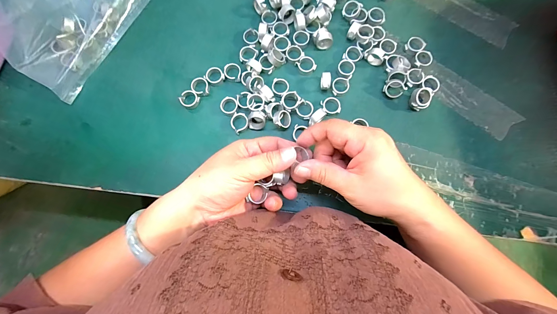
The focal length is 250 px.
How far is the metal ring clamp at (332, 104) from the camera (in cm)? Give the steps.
Opposite edges: (320, 104), (340, 104)
Real span ≈ 2.4 cm
Apparent span = 340 − 320 = 20 px
Distance = focal length × real span ÷ apparent span = 250 × 2.4 ÷ 20 = 30.0 cm
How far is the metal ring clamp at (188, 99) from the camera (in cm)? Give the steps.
Opposite edges: (181, 93), (197, 105)
Real span ≈ 2.4 cm
Apparent span = √((197 − 181)² + (105 − 93)²) = 20 px
Distance = focal length × real span ÷ apparent span = 250 × 2.4 ÷ 20 = 30.0 cm
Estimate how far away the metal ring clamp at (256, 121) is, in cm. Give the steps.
Opposite edges: (257, 110), (257, 130)
Real span ≈ 2.3 cm
Apparent span = 130 − 110 = 20 px
Distance = focal length × real span ÷ apparent span = 250 × 2.3 ÷ 20 = 28.8 cm
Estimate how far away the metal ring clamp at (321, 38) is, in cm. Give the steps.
Opposite edges: (323, 27), (323, 50)
Real span ≈ 2.8 cm
Apparent span = 50 − 27 = 23 px
Distance = focal length × real span ÷ apparent span = 250 × 2.8 ÷ 23 = 30.4 cm
